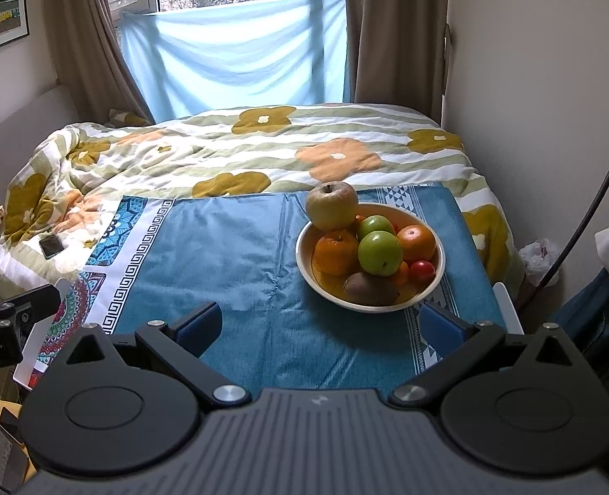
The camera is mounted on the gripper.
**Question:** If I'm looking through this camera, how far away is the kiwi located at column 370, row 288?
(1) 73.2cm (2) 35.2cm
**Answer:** 2

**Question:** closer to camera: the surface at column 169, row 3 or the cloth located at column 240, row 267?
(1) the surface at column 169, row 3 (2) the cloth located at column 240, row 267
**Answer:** 2

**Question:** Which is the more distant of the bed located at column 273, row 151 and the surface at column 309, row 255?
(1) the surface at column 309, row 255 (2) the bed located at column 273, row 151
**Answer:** 2

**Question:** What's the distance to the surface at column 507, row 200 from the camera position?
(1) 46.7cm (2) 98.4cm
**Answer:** 2

